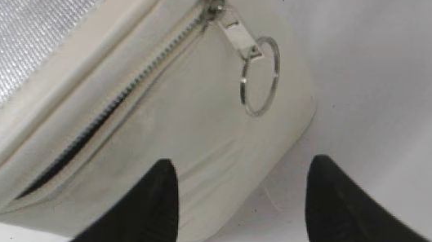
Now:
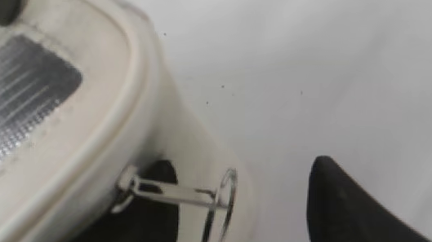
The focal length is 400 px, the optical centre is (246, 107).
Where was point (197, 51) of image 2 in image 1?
out of view
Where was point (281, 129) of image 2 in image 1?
[331, 34]
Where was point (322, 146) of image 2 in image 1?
[369, 44]
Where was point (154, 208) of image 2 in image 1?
on the gripper
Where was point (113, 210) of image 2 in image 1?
on the gripper
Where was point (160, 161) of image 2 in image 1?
on the gripper
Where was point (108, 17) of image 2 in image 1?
out of view
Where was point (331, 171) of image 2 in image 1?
on the gripper
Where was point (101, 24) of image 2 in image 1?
out of view
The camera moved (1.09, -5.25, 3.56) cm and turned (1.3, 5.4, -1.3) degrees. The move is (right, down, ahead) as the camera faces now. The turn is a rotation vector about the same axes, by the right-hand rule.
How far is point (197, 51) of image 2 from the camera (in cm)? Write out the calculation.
Same point in image 1: out of view, so can't triangulate
Depth by eye ≈ 26.4 cm
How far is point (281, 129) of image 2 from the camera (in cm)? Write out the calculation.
Same point in image 1: (331, 34)
Lens distortion: small
With the camera's turn undone = (331, 34) rotated by (-1.3, -5.4, 1.3) degrees = (294, 46)
Shift in y = 46 - 129 = -83 px
Pixels from centre = 46 - 107 = -61 px
Depth = (focal length · move down - pixels from centre · move ahead) / shift = (400 · (-5.25) - (-61) · 3.56) / (-83) = (-2100 - (-217.16)) / (-83) = -1882.84 / (-83) = 22.7 cm
